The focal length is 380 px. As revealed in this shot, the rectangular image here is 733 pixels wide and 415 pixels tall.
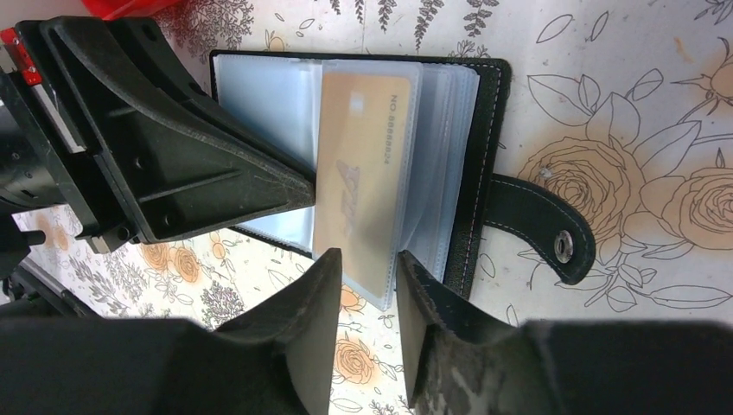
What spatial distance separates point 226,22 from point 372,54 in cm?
9.6

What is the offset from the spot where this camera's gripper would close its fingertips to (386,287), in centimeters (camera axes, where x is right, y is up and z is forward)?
(0.8, -1.3, 0.5)

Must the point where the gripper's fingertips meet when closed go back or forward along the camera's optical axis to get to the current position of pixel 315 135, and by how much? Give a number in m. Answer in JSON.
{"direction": "forward", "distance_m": 0.028}

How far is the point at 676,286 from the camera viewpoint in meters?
0.124

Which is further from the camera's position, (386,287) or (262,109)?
(262,109)

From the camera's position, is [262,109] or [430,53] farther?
[262,109]

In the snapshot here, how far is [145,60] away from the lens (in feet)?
0.570

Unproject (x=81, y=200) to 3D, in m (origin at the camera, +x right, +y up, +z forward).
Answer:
(-0.127, 0.005, 0.163)

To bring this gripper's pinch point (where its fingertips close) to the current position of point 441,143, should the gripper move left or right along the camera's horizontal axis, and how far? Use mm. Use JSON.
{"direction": "right", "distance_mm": 29}

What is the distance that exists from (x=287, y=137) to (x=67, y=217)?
314 millimetres

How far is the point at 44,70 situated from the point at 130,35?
41mm

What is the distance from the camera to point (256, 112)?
7.62 inches

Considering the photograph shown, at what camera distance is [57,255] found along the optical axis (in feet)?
1.304

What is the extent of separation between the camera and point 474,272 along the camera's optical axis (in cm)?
15.9

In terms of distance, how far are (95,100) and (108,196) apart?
44 millimetres

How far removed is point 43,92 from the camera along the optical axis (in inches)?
5.84

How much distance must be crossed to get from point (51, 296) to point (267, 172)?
408 millimetres

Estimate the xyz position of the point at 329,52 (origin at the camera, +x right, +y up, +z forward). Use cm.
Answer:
(-1.9, 7.5, 17.4)

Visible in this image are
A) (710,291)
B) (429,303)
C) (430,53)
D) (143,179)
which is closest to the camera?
(429,303)

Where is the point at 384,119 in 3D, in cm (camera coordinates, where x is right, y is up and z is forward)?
(0.5, 3.5, 14.1)

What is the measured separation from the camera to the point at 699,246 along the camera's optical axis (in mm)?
119

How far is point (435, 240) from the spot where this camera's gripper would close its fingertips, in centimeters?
3.1

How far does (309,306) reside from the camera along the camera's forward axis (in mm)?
86

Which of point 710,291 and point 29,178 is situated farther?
point 29,178

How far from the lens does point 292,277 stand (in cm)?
21.8

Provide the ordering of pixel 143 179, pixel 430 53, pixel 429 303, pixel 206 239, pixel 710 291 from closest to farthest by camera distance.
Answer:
pixel 429 303
pixel 710 291
pixel 430 53
pixel 143 179
pixel 206 239
